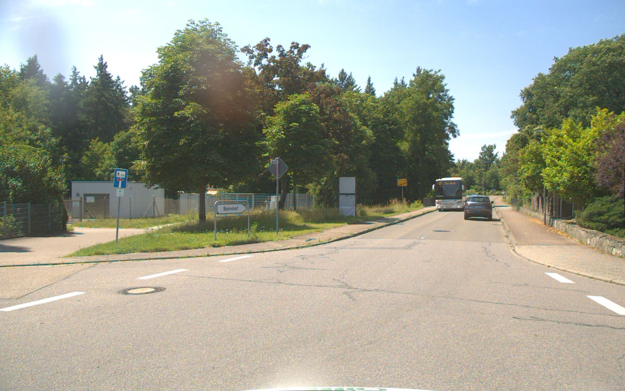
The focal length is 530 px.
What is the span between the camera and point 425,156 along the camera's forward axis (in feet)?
239

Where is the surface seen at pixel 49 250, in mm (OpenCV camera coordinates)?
(-8796, 1816, 17238)

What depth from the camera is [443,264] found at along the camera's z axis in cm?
1219

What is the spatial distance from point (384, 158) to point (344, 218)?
135 feet

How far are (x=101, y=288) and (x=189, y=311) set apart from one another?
9.20 feet

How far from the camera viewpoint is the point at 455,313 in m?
6.99

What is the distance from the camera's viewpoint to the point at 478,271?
36.1 feet

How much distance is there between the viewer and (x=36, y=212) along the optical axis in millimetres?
26182

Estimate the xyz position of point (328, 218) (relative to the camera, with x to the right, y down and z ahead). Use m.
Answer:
(0.61, 1.42, 29.87)

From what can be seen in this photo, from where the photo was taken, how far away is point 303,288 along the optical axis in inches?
347

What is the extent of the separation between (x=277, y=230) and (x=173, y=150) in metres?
5.99

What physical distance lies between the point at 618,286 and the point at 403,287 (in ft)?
13.3

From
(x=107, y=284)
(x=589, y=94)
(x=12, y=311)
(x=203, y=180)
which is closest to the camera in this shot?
(x=12, y=311)

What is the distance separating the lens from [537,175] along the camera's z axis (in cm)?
2665

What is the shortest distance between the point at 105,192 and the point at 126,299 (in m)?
53.1

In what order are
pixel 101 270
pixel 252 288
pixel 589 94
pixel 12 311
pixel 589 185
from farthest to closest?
pixel 589 94 → pixel 589 185 → pixel 101 270 → pixel 252 288 → pixel 12 311

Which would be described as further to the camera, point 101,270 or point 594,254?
point 594,254

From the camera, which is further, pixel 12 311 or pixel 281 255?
pixel 281 255

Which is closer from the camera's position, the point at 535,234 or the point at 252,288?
the point at 252,288

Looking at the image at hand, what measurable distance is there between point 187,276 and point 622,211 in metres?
14.8

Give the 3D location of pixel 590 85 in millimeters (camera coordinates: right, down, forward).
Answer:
(39810, -14897, 76825)

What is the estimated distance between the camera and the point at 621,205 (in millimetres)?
18051

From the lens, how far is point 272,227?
23.7 metres
